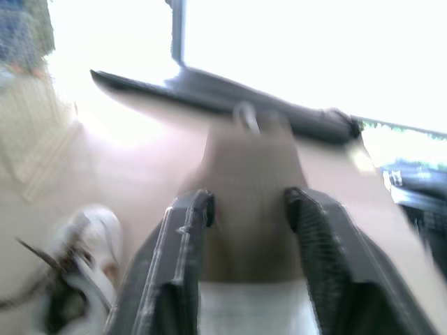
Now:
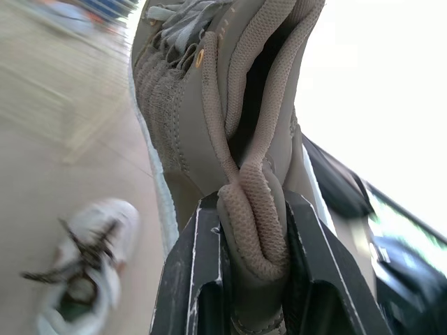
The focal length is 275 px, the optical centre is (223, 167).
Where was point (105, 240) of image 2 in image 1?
[77, 243]
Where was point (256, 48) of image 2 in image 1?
moved
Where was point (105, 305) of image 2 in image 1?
[99, 308]
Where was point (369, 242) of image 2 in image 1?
[372, 161]
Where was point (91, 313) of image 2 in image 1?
[82, 320]
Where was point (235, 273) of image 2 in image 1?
on the gripper
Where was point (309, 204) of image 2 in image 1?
on the gripper
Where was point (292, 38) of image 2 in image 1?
moved
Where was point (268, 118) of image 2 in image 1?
moved
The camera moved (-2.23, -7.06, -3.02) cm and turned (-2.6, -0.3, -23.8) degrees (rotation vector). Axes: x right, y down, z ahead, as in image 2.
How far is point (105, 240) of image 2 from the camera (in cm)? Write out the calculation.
Match in image 1: (77, 243)
Lens distortion: small
Without the rotation = (77, 243) rotated by (2.6, 0.3, 23.8) degrees = (64, 166)
Parallax in y = 166 − 240 = -74 px
Pixels from centre = 166 − 167 = -1 px
Depth = (focal length × move down − pixels from centre × move ahead) ÷ parallax = (275 × (-7.06) − (-1) × (-3.02)) ÷ (-74) = (-1941.5 − 3.02) ÷ (-74) = -1944.52 ÷ (-74) = 26.3 cm
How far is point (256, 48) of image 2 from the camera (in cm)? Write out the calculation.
Match in image 1: it moved, so can't triangulate
Estimated depth ≈ 7.9 cm
